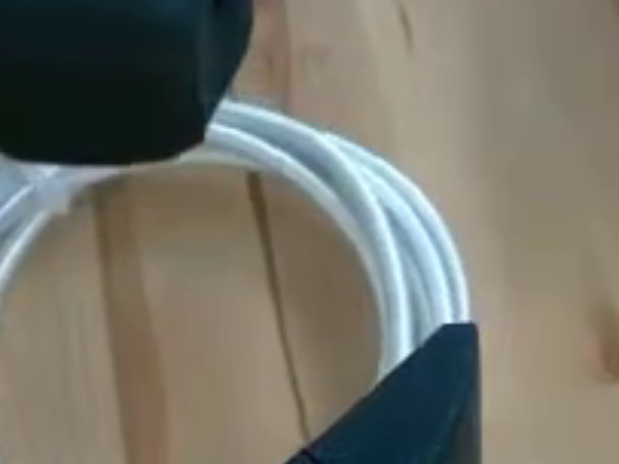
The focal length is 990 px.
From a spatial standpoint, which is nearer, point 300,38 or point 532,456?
point 532,456

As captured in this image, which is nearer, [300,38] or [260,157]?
[260,157]

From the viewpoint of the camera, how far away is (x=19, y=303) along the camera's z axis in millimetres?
293

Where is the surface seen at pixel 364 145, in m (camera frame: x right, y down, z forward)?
(0.017, -0.026, 0.295)

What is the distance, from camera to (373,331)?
0.269 meters

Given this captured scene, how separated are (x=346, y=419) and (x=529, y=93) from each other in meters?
0.224

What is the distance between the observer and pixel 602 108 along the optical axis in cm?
28.4

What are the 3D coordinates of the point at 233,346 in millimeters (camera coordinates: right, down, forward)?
(-19, 30, 275)

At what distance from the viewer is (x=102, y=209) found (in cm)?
30.0

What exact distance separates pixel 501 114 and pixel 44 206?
130mm

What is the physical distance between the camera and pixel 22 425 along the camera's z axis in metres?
0.278

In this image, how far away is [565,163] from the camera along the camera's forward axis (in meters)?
0.279

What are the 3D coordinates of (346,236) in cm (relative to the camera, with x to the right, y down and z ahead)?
(1.1, 0.1, 26.7)

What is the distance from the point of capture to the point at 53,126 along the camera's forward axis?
16.5cm

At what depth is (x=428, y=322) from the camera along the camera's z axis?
0.252 metres

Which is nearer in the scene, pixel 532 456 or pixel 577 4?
pixel 532 456

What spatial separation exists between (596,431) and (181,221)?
0.130 m

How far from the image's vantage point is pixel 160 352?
27.9cm

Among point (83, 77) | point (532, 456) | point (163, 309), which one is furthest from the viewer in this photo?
point (163, 309)

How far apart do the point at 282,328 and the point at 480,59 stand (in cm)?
10.1

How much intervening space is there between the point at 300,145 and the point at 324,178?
12 mm

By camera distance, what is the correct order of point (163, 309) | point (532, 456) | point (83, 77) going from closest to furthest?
point (83, 77) → point (532, 456) → point (163, 309)

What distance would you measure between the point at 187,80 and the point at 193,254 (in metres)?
0.137
